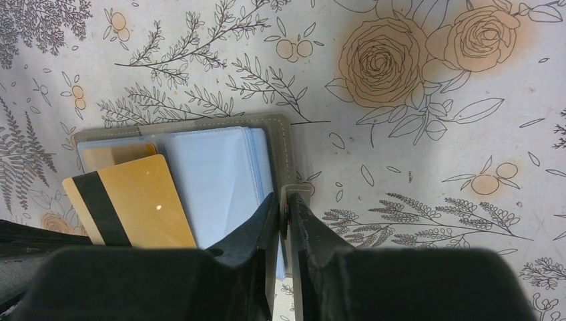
Question: Tell me the distance from the viewpoint to pixel (302, 232).
Answer: About 92 millimetres from the camera.

Question: Tell me the distance from the viewpoint to pixel (500, 241).
Answer: About 145 millimetres from the camera.

Question: Tell me the distance from the viewpoint to pixel (492, 158).
Answer: About 135 millimetres from the camera.

Question: Tell me the distance from the viewpoint to pixel (50, 68).
Answer: About 197 millimetres from the camera.

Question: Tell me the distance from the viewpoint to pixel (428, 17).
Answer: About 126 millimetres from the camera.

Question: Tell me the distance from the viewpoint to pixel (101, 180).
Answer: About 158 millimetres from the camera.

